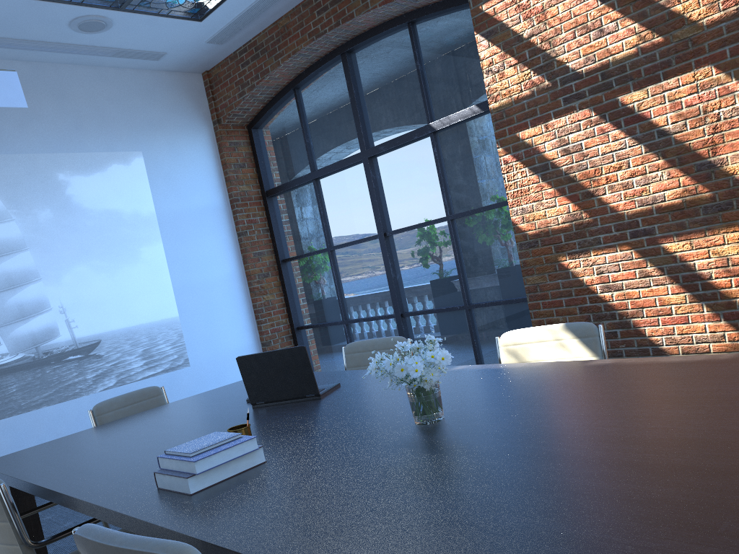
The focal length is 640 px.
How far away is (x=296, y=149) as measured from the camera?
284 inches

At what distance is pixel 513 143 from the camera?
15.5 feet

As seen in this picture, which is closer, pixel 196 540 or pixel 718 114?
pixel 196 540

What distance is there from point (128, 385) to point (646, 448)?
5.81 metres

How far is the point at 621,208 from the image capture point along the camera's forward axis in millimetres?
4251

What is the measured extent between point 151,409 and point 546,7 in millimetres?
3722

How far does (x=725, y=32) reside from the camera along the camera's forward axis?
3.65m

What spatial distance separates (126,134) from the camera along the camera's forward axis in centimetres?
672

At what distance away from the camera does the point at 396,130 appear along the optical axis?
6.13 metres

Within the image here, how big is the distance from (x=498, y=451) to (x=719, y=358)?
1.06 meters

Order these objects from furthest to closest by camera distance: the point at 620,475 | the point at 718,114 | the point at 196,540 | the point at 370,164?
the point at 370,164, the point at 718,114, the point at 196,540, the point at 620,475

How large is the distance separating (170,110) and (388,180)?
2686 mm

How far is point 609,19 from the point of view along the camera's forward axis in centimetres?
408

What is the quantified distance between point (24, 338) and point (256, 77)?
3.47 meters

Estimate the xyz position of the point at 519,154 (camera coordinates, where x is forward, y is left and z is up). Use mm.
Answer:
(4710, -1108, 1094)

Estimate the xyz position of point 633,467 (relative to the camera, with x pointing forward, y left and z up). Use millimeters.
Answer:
(1478, -611, -380)

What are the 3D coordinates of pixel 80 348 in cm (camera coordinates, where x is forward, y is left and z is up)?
(618, 279, -44)

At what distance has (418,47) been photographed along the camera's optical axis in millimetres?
5770

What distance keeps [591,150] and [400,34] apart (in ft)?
8.02

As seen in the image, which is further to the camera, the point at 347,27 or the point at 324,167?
the point at 324,167

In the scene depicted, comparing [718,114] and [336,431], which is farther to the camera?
[718,114]

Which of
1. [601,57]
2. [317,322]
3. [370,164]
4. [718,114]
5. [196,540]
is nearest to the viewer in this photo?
[196,540]

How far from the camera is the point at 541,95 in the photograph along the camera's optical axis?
14.8 ft
